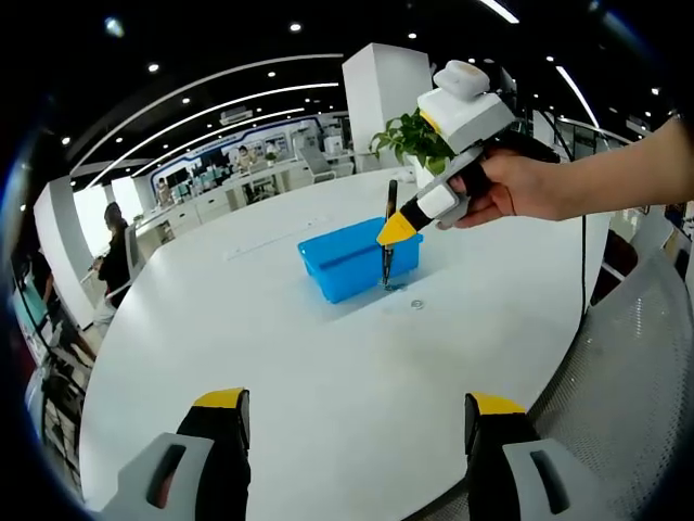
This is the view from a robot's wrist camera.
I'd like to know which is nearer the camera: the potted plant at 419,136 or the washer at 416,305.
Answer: The washer
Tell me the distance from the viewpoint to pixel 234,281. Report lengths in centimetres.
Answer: 40.4 cm
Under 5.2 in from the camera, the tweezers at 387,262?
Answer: Nope
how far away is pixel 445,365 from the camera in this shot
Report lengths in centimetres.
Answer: 21.3 cm
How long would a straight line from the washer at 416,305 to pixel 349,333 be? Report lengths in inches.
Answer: 3.7 in
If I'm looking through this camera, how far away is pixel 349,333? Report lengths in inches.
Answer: 10.6 in
